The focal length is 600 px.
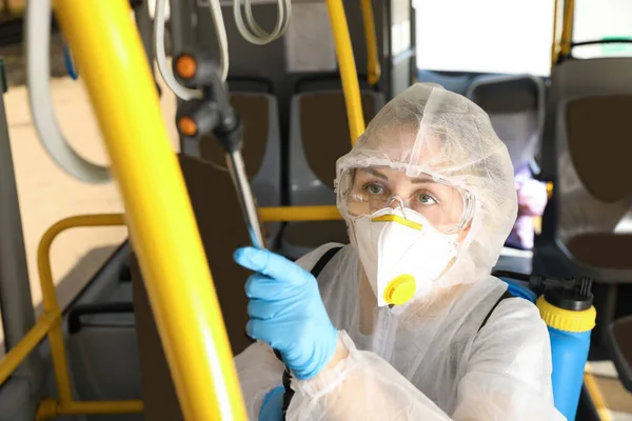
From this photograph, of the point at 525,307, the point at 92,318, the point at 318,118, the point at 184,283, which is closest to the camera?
the point at 184,283

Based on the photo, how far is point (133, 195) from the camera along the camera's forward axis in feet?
1.48

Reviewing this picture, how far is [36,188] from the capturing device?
4840 mm

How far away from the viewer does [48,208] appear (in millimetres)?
4375

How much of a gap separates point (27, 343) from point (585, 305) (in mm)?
1254

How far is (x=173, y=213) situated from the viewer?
460 millimetres

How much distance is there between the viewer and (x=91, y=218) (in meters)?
1.54

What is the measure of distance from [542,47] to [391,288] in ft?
12.6

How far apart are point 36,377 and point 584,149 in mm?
2366

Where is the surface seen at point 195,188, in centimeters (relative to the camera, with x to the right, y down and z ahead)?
(-28, -5, 142)

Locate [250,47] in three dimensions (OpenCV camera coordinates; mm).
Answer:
(-391, -967, 3566)

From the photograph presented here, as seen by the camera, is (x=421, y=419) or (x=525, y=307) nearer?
(x=421, y=419)

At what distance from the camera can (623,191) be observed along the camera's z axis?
2.73m

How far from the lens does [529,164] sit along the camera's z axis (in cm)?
358

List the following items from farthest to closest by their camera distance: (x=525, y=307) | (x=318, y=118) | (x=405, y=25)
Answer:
(x=405, y=25) > (x=318, y=118) > (x=525, y=307)

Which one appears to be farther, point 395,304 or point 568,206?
point 568,206

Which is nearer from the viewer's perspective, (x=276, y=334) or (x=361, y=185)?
(x=276, y=334)

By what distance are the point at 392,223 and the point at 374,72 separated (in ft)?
7.16

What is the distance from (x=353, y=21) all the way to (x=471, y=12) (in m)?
1.46

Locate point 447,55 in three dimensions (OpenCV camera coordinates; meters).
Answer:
(1.02, -1.21, 4.66)

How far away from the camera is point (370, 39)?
2771 mm

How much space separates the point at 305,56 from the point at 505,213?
262 cm

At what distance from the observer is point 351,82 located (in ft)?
4.97
